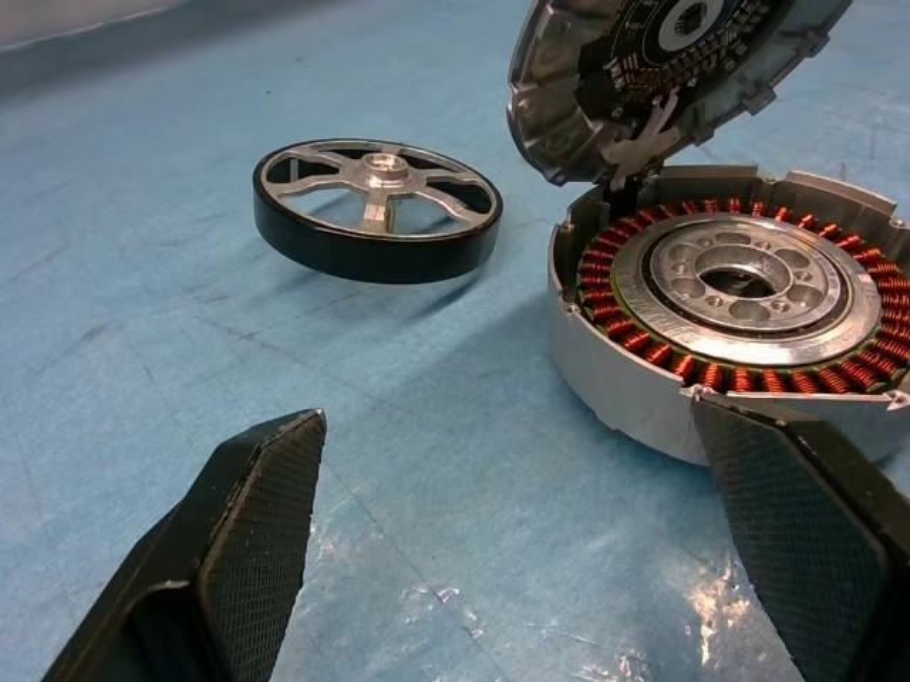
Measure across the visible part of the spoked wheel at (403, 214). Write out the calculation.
Actual span ≈ 7.4 cm
Edges: (255, 198), (497, 225)
Span in pixels = sqrt((497 - 255)^2 + (225 - 198)^2) = 244 px
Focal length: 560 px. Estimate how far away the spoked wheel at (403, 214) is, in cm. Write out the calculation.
Depth = focal length * actual span / span in pixels = 560 * 7.4 / 244 = 17.0 cm
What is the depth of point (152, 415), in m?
0.152
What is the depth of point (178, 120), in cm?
28.4
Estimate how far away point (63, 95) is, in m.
0.312
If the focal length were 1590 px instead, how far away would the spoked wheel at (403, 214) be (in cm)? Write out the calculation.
Depth = focal length * actual span / span in pixels = 1590 * 7.4 / 244 = 48.2 cm
